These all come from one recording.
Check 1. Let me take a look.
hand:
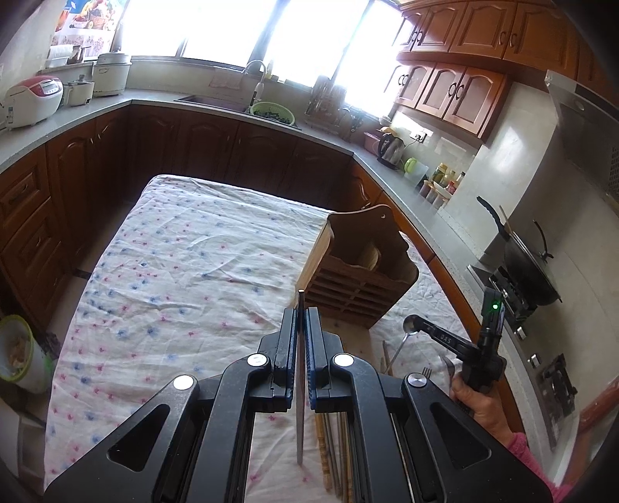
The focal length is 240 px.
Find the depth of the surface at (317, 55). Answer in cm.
Approx. 147.1 centimeters
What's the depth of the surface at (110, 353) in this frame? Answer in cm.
Approx. 19.6 centimeters
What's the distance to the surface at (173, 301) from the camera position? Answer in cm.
Approx. 28.8 centimeters
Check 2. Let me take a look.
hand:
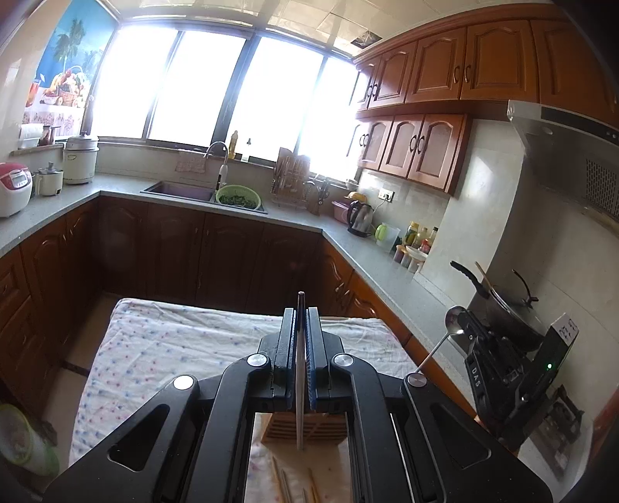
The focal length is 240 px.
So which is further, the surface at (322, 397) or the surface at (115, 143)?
The surface at (115, 143)
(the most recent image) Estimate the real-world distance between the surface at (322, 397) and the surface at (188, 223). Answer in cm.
Approx. 136.6 centimeters
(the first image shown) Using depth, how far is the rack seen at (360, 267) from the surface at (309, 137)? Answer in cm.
Approx. 120.1 centimeters
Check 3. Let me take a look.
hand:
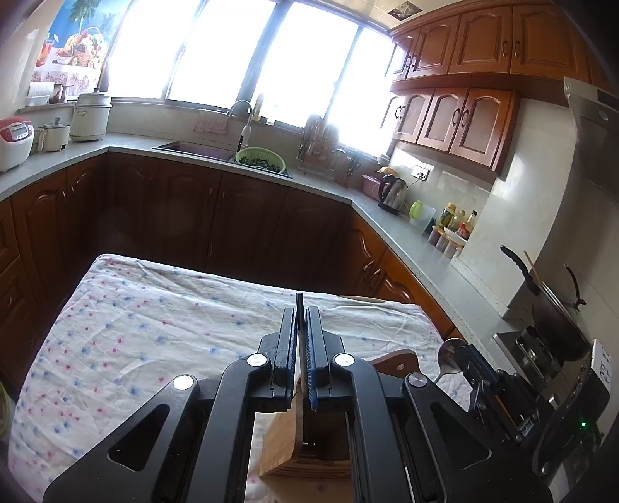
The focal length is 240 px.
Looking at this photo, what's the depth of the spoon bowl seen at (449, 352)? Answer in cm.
Approx. 17.6 centimeters
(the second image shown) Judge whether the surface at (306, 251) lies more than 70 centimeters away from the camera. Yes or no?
Yes
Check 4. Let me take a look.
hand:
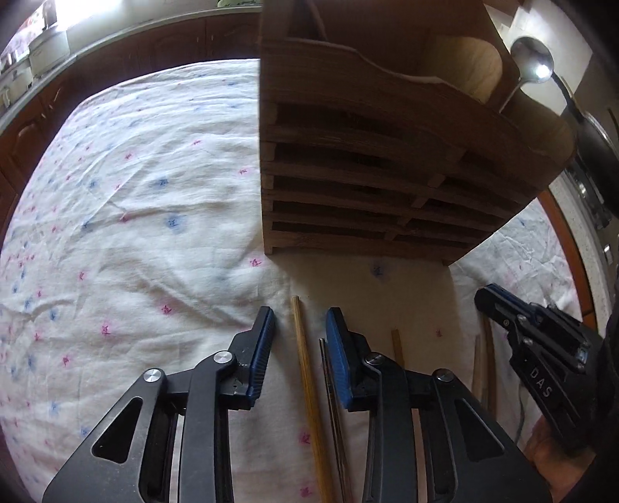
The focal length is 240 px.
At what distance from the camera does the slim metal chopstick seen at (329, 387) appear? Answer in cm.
Approx. 11.1 centimeters
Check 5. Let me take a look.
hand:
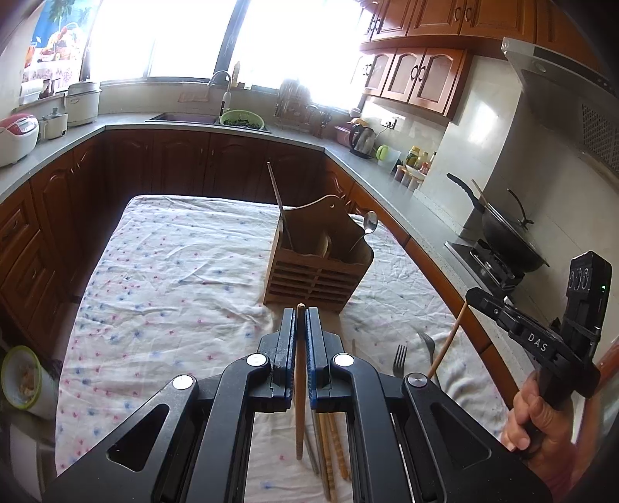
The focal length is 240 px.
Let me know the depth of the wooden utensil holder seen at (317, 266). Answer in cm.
Approx. 34.8 centimeters
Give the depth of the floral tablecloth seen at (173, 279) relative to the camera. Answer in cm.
Approx. 36.9 centimeters
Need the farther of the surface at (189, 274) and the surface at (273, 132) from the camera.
The surface at (273, 132)
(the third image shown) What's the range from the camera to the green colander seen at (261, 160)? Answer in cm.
Approx. 140.3 centimeters
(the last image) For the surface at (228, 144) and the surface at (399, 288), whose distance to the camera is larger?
The surface at (228, 144)
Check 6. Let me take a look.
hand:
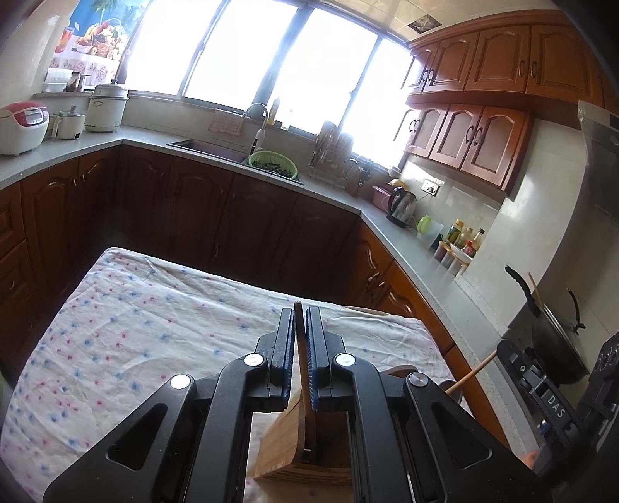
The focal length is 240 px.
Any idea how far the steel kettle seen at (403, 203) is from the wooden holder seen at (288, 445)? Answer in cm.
Approx. 145.8 centimeters
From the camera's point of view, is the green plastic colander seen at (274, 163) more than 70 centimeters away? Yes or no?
Yes
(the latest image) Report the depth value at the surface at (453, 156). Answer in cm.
Approx. 99.0 centimeters
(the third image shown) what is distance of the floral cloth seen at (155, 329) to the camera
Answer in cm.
Approx. 29.1 centimeters
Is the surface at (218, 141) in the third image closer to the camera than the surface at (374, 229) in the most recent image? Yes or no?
No
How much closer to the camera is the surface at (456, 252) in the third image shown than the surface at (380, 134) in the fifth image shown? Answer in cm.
77.0 centimeters
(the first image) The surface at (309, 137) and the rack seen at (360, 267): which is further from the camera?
The surface at (309, 137)
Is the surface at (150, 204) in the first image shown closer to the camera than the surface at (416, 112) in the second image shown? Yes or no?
Yes
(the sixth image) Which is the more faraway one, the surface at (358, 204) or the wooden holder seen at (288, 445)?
The surface at (358, 204)
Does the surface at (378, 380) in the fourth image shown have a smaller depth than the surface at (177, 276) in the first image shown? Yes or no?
Yes
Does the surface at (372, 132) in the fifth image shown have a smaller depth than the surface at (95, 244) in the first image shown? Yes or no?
No
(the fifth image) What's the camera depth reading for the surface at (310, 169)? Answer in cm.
Approx. 147.2 centimeters
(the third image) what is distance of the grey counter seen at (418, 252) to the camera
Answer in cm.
Approx. 87.4 centimeters
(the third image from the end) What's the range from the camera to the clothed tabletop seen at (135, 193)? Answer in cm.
Approx. 14.8 centimeters
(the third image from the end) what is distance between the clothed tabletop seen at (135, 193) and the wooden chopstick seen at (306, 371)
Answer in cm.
Approx. 17.0 centimeters
